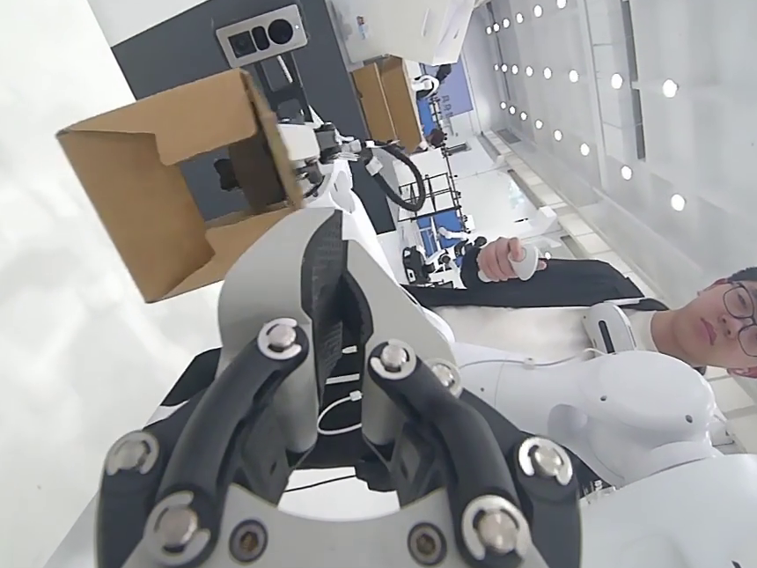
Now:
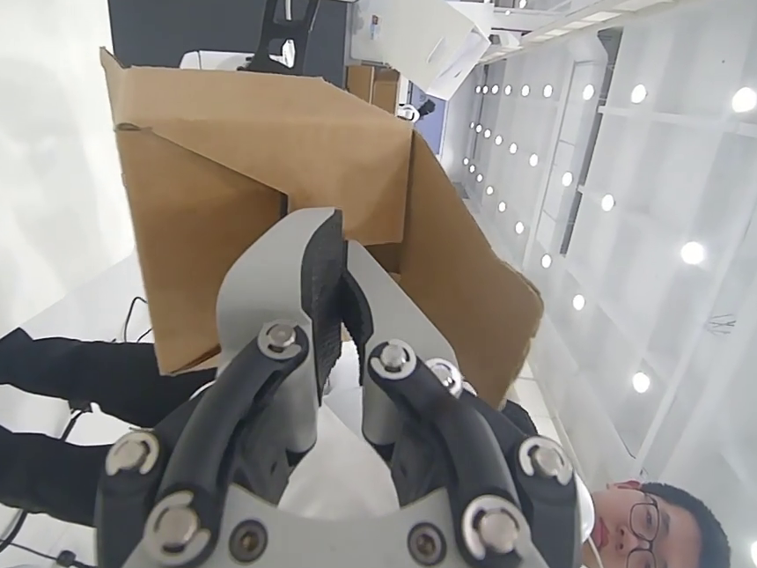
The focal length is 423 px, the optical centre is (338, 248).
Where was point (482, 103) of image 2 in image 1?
[499, 42]
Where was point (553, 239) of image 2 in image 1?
[625, 148]
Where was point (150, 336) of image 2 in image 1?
hidden
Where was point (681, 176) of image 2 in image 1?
[738, 30]
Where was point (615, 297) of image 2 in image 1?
[716, 182]
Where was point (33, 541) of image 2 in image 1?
out of view
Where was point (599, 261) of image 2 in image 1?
[685, 150]
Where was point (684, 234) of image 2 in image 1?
out of view
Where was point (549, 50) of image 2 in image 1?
out of view
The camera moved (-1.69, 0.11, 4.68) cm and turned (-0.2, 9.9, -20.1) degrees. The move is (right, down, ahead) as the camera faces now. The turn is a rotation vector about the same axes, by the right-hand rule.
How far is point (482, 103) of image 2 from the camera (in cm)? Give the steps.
Match in image 1: (499, 42)
Lens distortion: small
Corrected for the turn = (499, 42) rotated by (0.2, -9.9, 20.1) degrees = (478, 104)
Parallax in x = 478 - 482 = -4 px, too small to triangulate
Depth by eye ~ 723.9 cm
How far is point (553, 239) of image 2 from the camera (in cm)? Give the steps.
Match in image 1: (625, 148)
Lens distortion: too large to triangulate
Depth by eye ~ 628.8 cm
